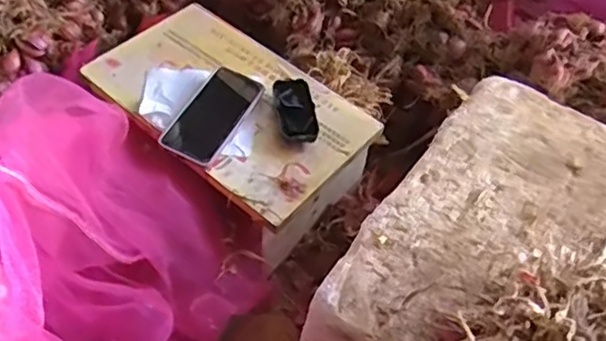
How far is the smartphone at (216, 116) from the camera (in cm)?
81.8
